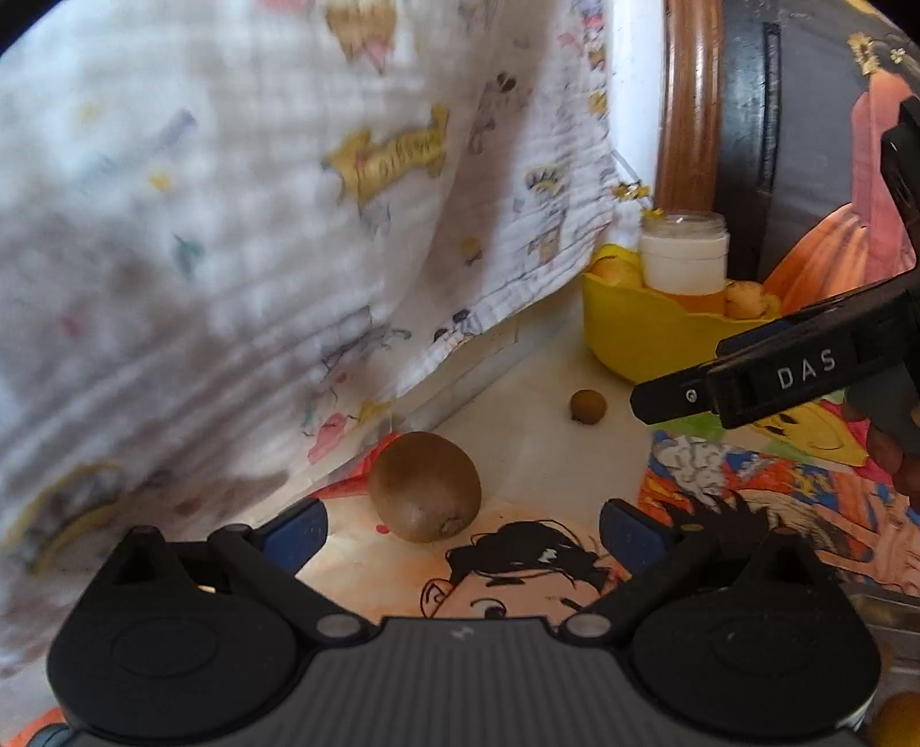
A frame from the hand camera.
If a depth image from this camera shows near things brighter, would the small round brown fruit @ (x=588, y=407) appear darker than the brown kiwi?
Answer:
yes
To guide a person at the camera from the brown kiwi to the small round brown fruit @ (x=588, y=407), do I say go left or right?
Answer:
right
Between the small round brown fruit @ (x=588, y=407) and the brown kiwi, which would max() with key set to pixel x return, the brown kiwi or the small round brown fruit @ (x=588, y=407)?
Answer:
the small round brown fruit
